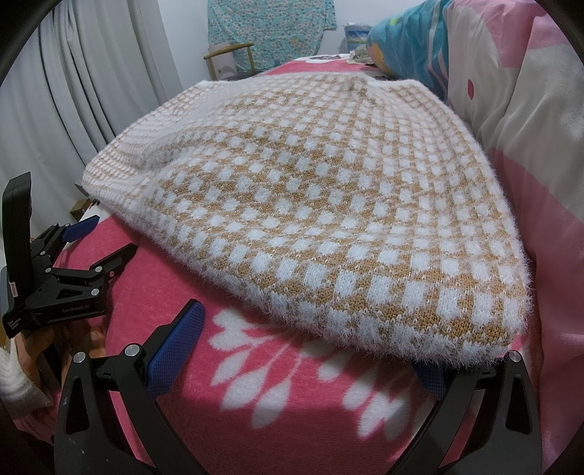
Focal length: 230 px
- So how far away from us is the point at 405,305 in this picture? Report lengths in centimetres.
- around 6.2 cm
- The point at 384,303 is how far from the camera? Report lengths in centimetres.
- around 6.6 cm
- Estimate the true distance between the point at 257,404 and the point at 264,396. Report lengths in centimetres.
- around 0.5 cm
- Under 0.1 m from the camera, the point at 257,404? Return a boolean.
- true
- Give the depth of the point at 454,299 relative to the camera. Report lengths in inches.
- around 2.2 in
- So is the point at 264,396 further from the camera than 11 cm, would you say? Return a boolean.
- false
